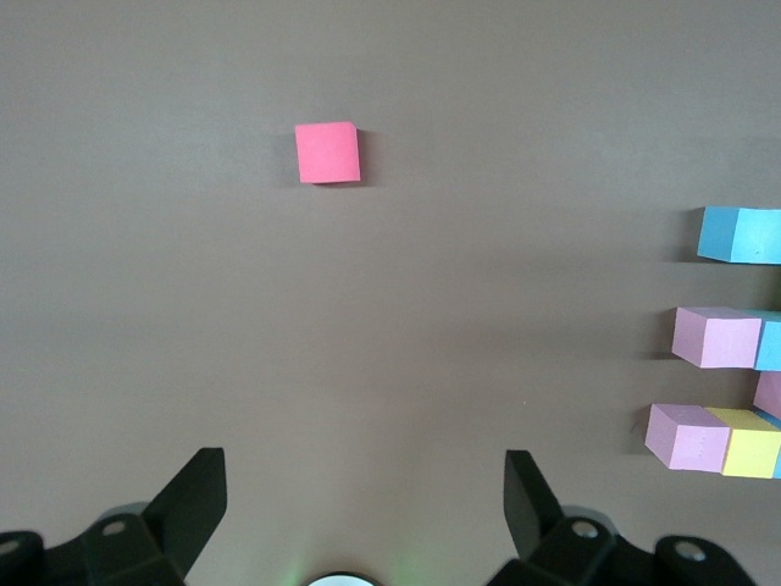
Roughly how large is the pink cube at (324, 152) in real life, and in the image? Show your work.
True span ~ 6.4 cm
Endpoints: (298, 155), (358, 150)
Span in the image = sqrt((358 - 298)**2 + (155 - 150)**2) = 60 px
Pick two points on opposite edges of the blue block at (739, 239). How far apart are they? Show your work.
True span ~ 5.9 cm
Endpoints: (739, 263), (741, 208)
Span in the image = sqrt((741 - 739)**2 + (263 - 208)**2) = 55 px
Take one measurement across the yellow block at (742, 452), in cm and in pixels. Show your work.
True span ~ 8.2 cm
Endpoints: (741, 476), (744, 411)
Span in the image = sqrt((744 - 741)**2 + (476 - 411)**2) = 65 px
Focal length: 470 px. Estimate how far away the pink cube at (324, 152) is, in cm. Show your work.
Depth = focal length * true span / span in the image = 470 * 6.4 / 60 = 50.1 cm
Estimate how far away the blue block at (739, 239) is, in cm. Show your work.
Depth = focal length * true span / span in the image = 470 * 5.9 / 55 = 50.4 cm
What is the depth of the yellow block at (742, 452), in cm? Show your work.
Depth = focal length * true span / span in the image = 470 * 8.2 / 65 = 59.3 cm
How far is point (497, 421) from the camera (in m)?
0.627
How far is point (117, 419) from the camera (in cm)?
63.7
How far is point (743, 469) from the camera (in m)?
0.569
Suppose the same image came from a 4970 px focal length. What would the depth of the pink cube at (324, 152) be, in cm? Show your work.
Depth = focal length * true span / span in the image = 4970 * 6.4 / 60 = 530.1 cm
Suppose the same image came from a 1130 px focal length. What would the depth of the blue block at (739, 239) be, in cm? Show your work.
Depth = focal length * true span / span in the image = 1130 * 5.9 / 55 = 121.2 cm
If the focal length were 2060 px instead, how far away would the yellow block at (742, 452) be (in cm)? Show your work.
Depth = focal length * true span / span in the image = 2060 * 8.2 / 65 = 259.9 cm
